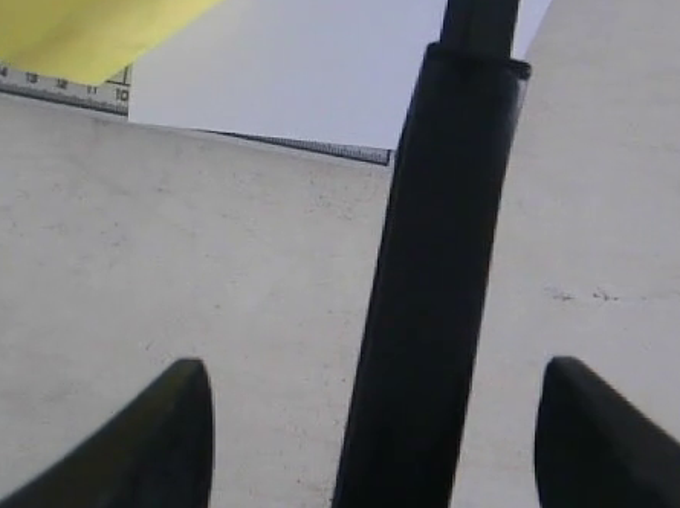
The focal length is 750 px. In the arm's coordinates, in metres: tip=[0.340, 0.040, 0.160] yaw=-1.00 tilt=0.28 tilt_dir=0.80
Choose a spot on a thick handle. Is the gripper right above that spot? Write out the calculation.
Thick handle: pixel (436, 305)
Spot straight below the gripper: (376, 411)
Offset right in the image ≈ 0.009 m
Offset up in the image ≈ 0.021 m
Image right, in the arm's axes = (cos(yaw), sin(yaw)) = (cos(-1.00), sin(-1.00)) = (0.540, -0.841)
Image up, in the arm's axes = (-sin(yaw), cos(yaw)) = (0.841, 0.540)
Move = offset right × image right + offset up × image up = 0.009 × (0.540, -0.841) + 0.021 × (0.841, 0.540) = (0.023, 0.004) m
Target = tip + move = (0.340, 0.040) + (0.023, 0.004) = (0.363, 0.044) m
Distance to move = √(0.023² + 0.004²) = 0.023 m
Lined up (within 0.02 m)? 0.023 ≥ 0.02, so no
